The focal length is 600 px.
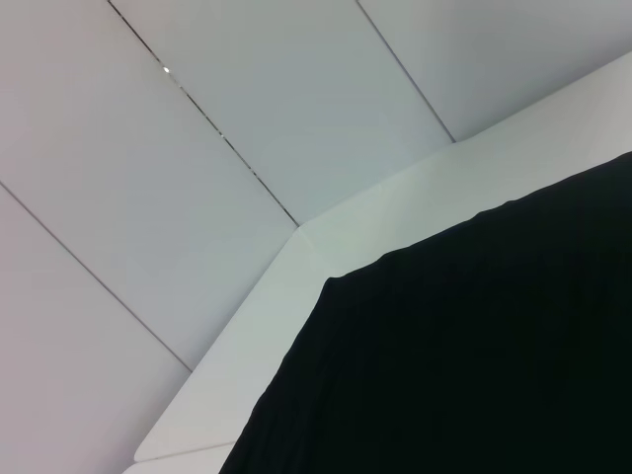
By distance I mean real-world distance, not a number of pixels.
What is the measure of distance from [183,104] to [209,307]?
372 mm

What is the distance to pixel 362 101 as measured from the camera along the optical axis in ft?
3.18

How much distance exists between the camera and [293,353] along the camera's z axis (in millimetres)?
725

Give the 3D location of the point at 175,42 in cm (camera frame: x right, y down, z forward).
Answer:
(-25.1, -33.7, 103.3)

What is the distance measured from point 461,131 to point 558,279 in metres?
0.49

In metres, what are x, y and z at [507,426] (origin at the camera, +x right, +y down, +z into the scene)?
(0.126, 0.126, 0.408)

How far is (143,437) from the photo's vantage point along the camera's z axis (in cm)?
88.3

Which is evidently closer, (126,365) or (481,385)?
(481,385)

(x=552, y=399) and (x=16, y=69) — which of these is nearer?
(x=552, y=399)

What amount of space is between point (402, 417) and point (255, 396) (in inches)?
10.73

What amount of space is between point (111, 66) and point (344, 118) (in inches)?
15.75

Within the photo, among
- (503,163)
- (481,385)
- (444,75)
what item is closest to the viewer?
(481,385)

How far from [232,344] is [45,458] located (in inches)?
11.43

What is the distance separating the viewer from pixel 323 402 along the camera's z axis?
23.30 inches

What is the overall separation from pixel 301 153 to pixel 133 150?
28.9 centimetres

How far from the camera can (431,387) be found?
497 mm

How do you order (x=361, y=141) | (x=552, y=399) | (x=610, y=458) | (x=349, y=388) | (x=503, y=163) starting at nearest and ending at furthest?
1. (x=610, y=458)
2. (x=552, y=399)
3. (x=349, y=388)
4. (x=503, y=163)
5. (x=361, y=141)

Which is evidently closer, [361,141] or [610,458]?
[610,458]

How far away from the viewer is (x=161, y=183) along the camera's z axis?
3.382ft

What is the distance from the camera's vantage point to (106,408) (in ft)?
2.83

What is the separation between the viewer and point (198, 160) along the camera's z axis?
108.9cm

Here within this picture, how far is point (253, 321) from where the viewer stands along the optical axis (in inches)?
37.03

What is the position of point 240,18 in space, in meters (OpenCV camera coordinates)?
(-0.129, -0.352, 0.959)
